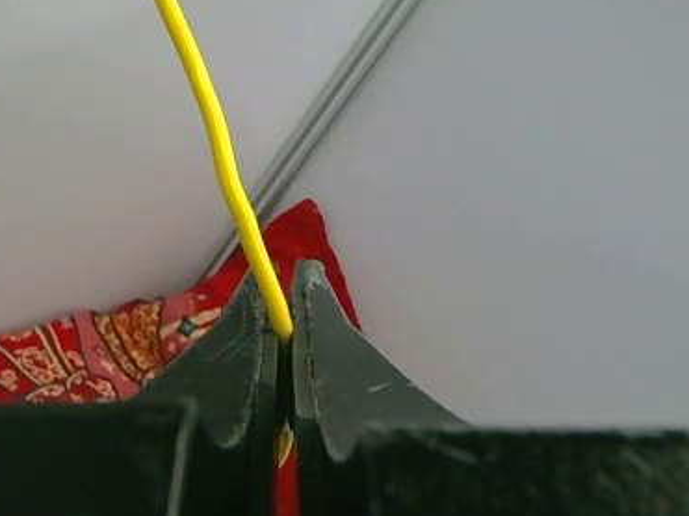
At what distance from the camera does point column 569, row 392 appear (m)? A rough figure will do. 0.84
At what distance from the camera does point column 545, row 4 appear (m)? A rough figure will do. 0.85
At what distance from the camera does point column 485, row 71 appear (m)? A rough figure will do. 0.88
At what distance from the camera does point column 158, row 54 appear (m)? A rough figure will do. 0.72
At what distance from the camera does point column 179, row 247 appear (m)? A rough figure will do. 0.99
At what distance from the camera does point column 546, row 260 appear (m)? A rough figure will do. 0.85
